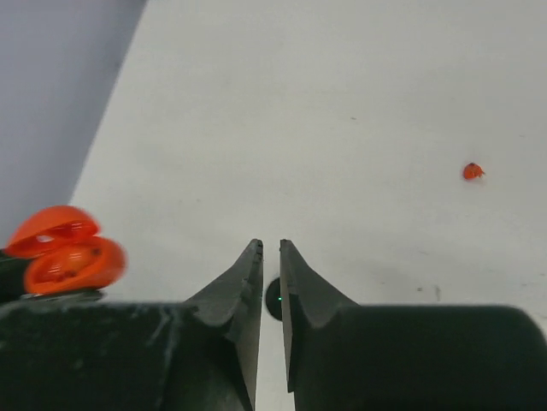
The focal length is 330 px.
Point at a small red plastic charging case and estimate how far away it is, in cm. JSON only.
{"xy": [73, 259], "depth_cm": 16.5}
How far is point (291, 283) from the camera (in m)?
0.095
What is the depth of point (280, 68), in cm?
47.0
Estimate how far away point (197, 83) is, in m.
0.536
